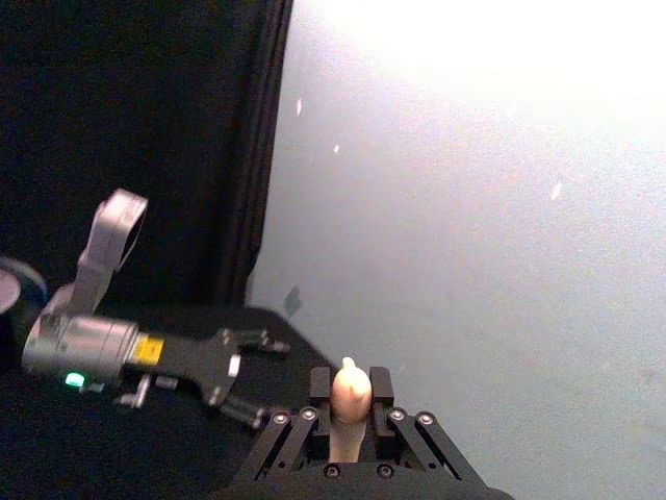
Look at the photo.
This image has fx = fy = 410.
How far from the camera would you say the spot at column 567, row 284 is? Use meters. approximately 0.411 meters
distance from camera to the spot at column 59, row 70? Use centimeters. approximately 76.9 centimeters
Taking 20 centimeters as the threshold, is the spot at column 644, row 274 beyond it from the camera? yes
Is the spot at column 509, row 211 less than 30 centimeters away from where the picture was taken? no
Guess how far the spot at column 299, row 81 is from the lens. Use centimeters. approximately 91.2 centimeters
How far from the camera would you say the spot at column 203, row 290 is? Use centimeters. approximately 103.9 centimeters
